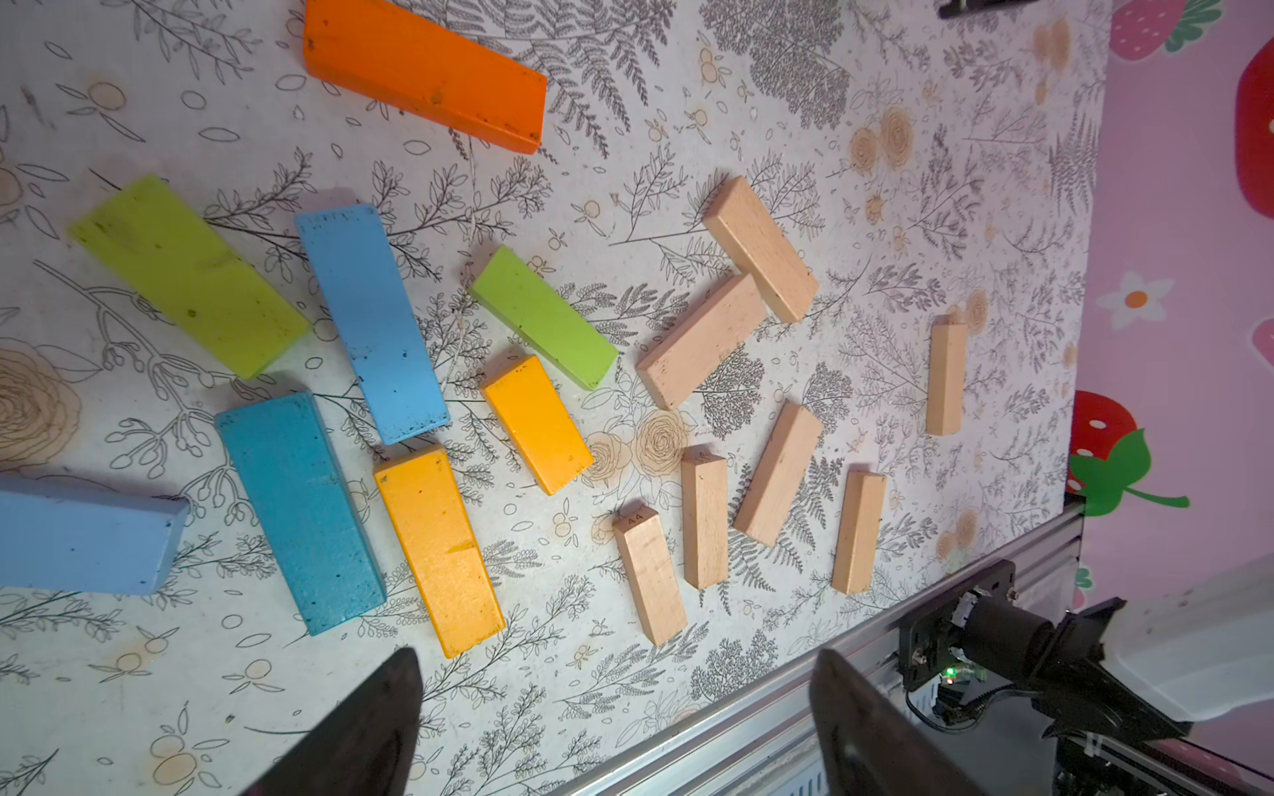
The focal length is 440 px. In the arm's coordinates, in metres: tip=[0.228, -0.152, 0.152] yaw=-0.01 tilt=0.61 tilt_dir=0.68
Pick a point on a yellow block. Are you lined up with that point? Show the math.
Yellow block: at (418, 479)
Going straight down, the gripper lands at: (482, 497)
Gap right in the picture ≈ -0.030 m
Gap up in the picture ≈ 0.015 m
Picture right, in the arm's axes = (cos(yaw), sin(yaw)) = (cos(-0.01), sin(-0.01)) = (1.000, -0.010)
Picture up, in the arm's axes = (-sin(yaw), cos(yaw)) = (0.010, 1.000)
Move = gap right * picture right + gap up * picture up = -0.030 * (1.000, -0.010) + 0.015 * (0.010, 1.000) = (-0.030, 0.015) m
Target = tip + move = (0.228, -0.152) + (-0.030, 0.015) = (0.198, -0.137) m
Distance to move = sqrt((-0.030)^2 + 0.015^2) = 0.034 m
Lined up (within 0.02 m)? 0.034 >= 0.02, so no
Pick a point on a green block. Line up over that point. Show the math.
Green block: at (143, 233)
Going straight down, the gripper lands at: (482, 497)
Gap right in the picture ≈ -0.109 m
Gap up in the picture ≈ 0.101 m
Picture right, in the arm's axes = (cos(yaw), sin(yaw)) = (cos(-0.01), sin(-0.01)) = (1.000, -0.010)
Picture up, in the arm's axes = (-sin(yaw), cos(yaw)) = (0.010, 1.000)
Move = gap right * picture right + gap up * picture up = -0.109 * (1.000, -0.010) + 0.101 * (0.010, 1.000) = (-0.108, 0.102) m
Target = tip + move = (0.228, -0.152) + (-0.108, 0.102) = (0.120, -0.050) m
Distance to move = sqrt((-0.108)^2 + 0.102^2) = 0.149 m
Lined up before the move (within 0.02 m)? 0.149 >= 0.02, so no
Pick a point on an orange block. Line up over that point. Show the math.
Orange block: at (378, 51)
Going straight down, the gripper lands at: (482, 497)
Gap right in the picture ≈ -0.038 m
Gap up in the picture ≈ 0.173 m
Picture right, in the arm's axes = (cos(yaw), sin(yaw)) = (cos(-0.01), sin(-0.01)) = (1.000, -0.010)
Picture up, in the arm's axes = (-sin(yaw), cos(yaw)) = (0.010, 1.000)
Move = gap right * picture right + gap up * picture up = -0.038 * (1.000, -0.010) + 0.173 * (0.010, 1.000) = (-0.036, 0.173) m
Target = tip + move = (0.228, -0.152) + (-0.036, 0.173) = (0.192, 0.021) m
Distance to move = sqrt((-0.036)^2 + 0.173^2) = 0.177 m
Lined up before the move (within 0.02 m)? 0.177 >= 0.02, so no
